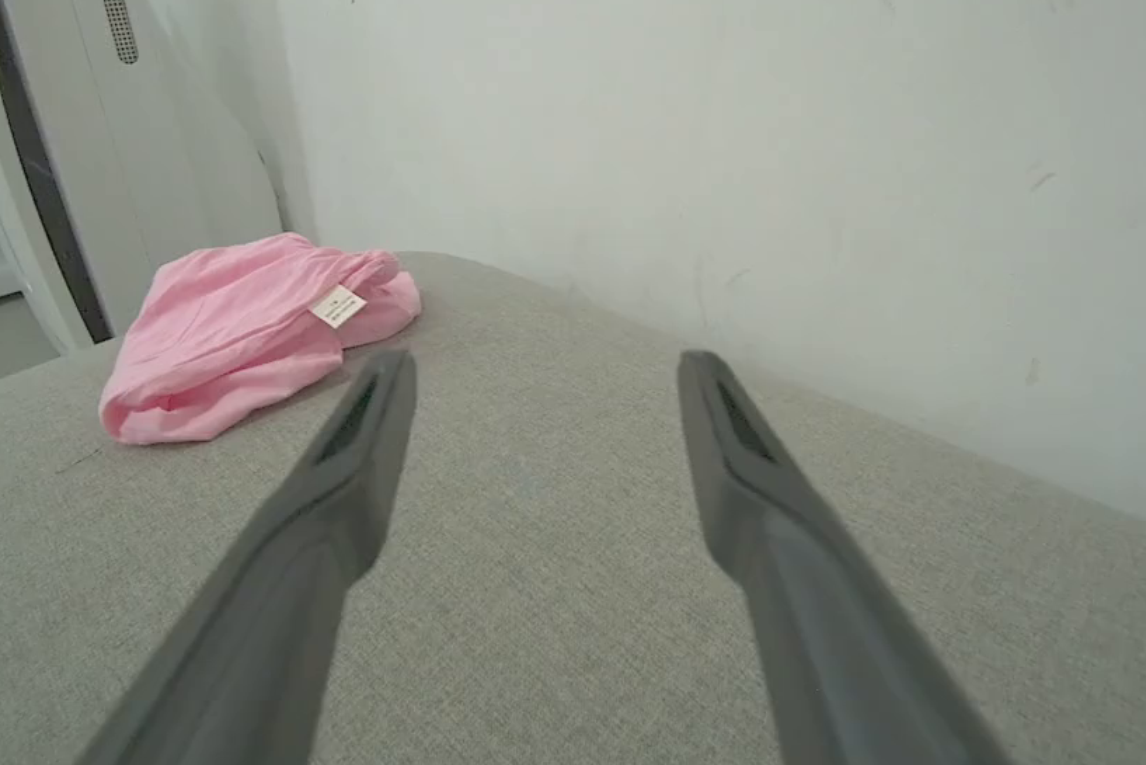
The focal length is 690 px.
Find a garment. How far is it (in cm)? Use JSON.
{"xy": [240, 334], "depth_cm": 39.9}
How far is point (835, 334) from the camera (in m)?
0.560
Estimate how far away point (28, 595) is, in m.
0.283
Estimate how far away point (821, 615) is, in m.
0.069
